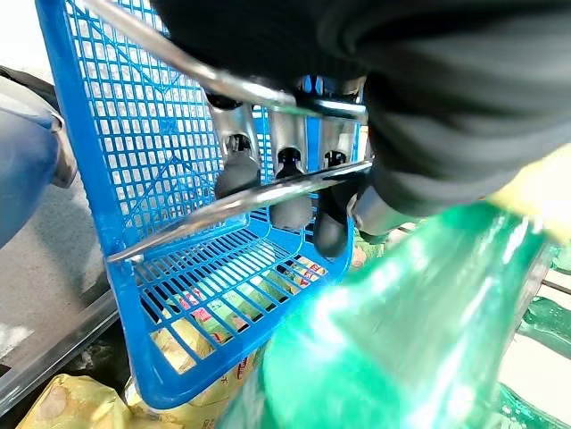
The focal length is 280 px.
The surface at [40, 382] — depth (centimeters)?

I'd estimate 43 cm.

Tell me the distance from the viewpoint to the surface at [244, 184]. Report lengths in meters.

Looks like 0.11 m.

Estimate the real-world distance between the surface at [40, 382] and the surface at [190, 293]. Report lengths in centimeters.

Estimated: 33 cm.

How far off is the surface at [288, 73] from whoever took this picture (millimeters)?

Estimated at 74 mm.

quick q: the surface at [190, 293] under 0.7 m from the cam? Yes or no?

yes

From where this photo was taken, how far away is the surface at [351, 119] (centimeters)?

I'd say 11 cm.

